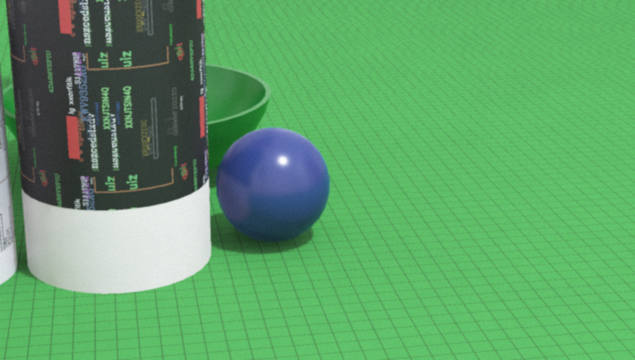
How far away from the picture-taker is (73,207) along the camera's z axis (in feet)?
1.73

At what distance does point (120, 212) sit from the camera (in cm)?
52.6

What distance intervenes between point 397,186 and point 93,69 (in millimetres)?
227

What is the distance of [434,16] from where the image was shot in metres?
1.12

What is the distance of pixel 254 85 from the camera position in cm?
71.6

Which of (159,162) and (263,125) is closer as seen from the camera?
(159,162)

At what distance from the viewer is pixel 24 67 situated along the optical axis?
0.52 metres

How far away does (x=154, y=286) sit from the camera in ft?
1.78

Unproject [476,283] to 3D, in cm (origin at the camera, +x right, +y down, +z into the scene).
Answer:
(7.3, 4.8, 55.0)

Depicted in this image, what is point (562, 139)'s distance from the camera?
75.8 centimetres

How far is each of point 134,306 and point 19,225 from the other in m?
0.12

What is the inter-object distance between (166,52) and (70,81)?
0.04 m

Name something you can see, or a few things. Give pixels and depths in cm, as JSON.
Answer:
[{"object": "ball", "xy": [272, 184], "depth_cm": 56.3}]

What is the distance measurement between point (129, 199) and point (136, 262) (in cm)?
3.0

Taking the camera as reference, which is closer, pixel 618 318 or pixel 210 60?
pixel 618 318

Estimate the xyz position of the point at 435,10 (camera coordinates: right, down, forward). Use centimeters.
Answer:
(11.4, -16.4, 114.9)

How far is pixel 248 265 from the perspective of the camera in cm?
56.8

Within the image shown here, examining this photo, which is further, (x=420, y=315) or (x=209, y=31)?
(x=209, y=31)
